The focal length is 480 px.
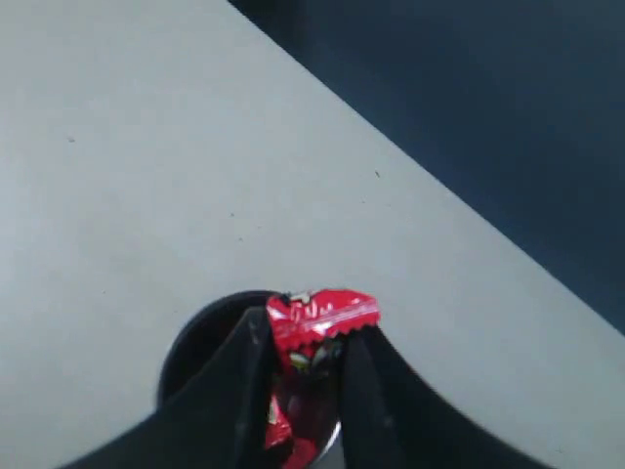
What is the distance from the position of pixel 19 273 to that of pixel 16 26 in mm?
156

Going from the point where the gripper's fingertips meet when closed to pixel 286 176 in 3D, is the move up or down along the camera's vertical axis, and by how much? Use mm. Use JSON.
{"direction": "up", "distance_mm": 54}

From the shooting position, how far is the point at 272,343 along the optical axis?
96 millimetres

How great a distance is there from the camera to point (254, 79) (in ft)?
1.011

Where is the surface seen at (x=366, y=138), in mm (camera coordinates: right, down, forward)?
(35, -48, 307)

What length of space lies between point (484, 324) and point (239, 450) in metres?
0.238

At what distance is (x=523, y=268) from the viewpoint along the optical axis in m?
0.291

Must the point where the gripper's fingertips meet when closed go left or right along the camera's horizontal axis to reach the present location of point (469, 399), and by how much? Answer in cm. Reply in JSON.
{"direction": "right", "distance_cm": 8.3}

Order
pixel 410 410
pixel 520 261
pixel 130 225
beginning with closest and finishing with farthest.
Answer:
pixel 410 410 → pixel 130 225 → pixel 520 261

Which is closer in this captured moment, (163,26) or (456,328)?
(456,328)

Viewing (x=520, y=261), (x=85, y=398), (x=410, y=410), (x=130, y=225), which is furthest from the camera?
(x=520, y=261)

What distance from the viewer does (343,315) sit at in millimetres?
99

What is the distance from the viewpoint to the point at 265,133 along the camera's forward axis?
29.4 cm

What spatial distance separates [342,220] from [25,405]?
0.582 ft

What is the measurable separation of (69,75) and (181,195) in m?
0.100

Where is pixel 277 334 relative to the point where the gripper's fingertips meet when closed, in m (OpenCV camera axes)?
(-0.006, -0.008, -0.023)

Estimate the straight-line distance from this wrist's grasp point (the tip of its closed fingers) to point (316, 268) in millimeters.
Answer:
146

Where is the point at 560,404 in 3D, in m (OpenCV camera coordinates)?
(0.134, 0.102, 0.261)

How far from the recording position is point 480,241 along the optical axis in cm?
29.2

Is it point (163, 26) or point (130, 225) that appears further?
point (163, 26)

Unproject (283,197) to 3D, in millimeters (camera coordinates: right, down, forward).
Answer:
(-16, -9, 279)

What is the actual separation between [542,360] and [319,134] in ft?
0.598

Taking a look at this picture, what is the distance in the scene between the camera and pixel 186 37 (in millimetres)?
311

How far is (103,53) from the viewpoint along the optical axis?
295 millimetres

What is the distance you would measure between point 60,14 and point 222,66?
0.103 meters

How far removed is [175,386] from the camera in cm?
16.2

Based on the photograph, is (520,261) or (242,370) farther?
(520,261)
